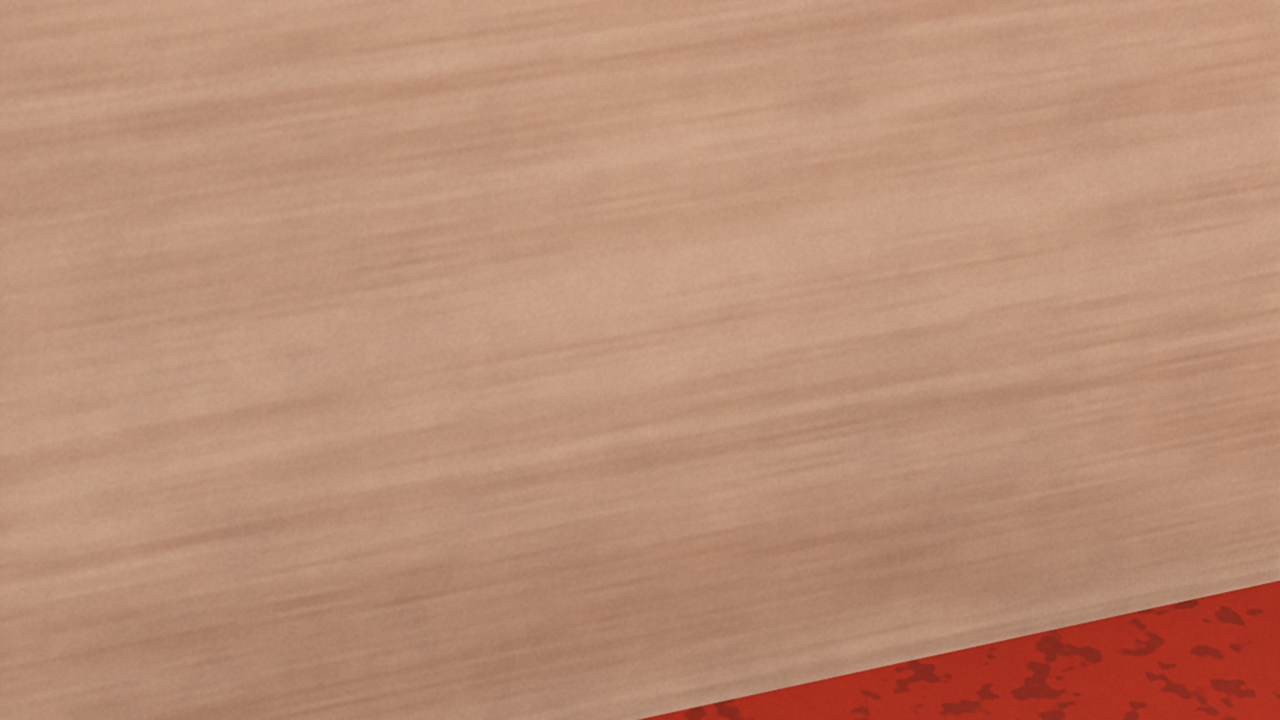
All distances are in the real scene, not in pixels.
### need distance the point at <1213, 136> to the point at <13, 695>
22.1 cm

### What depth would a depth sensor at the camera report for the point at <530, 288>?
57.9 cm

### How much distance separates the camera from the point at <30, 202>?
53.7 cm

